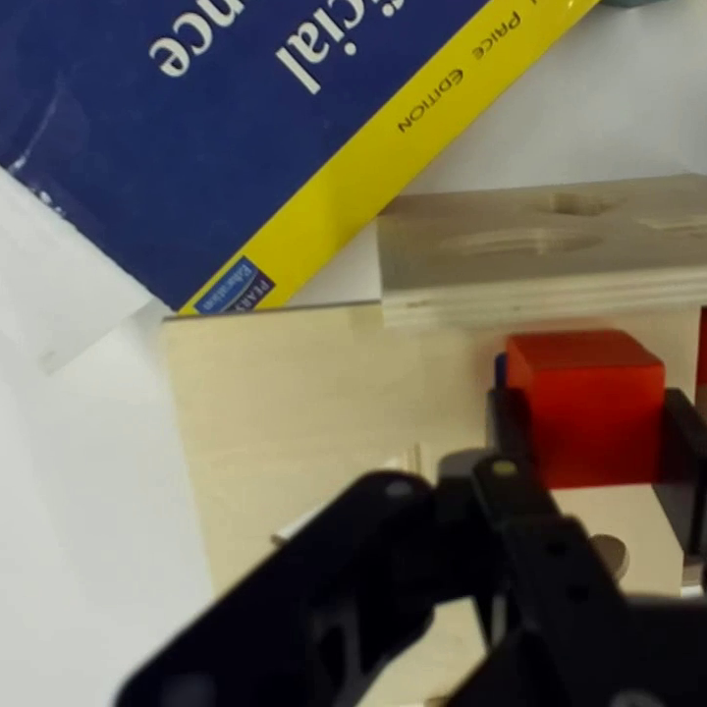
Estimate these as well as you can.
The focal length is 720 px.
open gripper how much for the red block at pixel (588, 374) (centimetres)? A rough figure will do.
3 centimeters

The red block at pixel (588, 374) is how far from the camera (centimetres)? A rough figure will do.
16 centimeters

